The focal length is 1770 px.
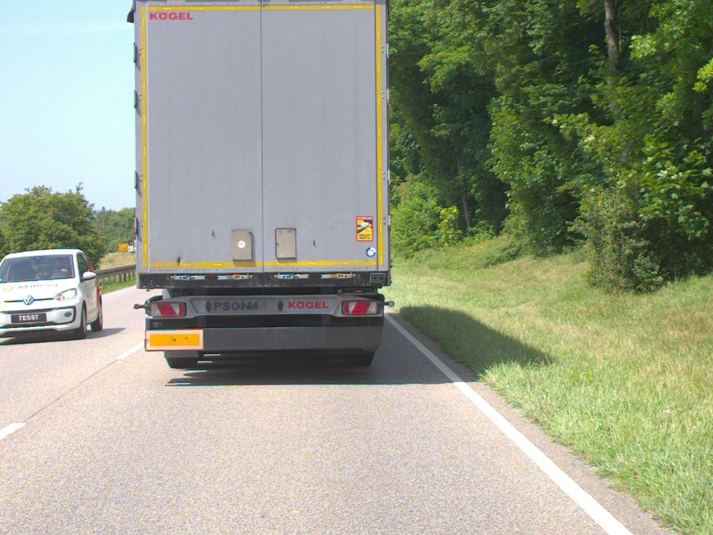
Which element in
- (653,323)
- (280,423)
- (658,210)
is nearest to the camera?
(280,423)

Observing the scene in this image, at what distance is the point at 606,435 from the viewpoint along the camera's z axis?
12640 mm

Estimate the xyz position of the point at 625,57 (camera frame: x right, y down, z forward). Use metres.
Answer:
(6.99, -5.42, 46.08)

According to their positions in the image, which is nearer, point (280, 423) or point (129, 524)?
point (129, 524)

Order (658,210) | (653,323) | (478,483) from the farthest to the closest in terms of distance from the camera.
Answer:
1. (658,210)
2. (653,323)
3. (478,483)

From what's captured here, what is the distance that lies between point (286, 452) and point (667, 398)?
14.7ft

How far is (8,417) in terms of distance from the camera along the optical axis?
15242 mm

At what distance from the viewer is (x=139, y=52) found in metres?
16.9

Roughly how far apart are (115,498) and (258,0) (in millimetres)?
7815

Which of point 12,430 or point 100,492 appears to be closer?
point 100,492

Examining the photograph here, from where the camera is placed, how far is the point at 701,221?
117 feet

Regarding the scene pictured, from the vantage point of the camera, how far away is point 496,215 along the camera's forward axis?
7932 cm

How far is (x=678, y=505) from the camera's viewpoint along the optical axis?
9504 mm

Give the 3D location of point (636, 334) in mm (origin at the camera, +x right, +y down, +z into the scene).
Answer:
(4011, 960, 25392)

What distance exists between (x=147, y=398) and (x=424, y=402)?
263cm

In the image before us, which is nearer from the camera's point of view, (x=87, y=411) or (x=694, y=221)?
(x=87, y=411)

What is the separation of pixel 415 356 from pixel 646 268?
49.4ft

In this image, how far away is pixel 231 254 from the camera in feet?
56.0

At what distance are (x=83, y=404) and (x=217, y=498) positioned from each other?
233 inches

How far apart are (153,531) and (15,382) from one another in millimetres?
10520

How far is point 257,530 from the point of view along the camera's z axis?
914cm

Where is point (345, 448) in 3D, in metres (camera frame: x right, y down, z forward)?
(-0.08, 1.29, 12.67)

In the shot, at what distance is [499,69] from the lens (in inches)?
2618
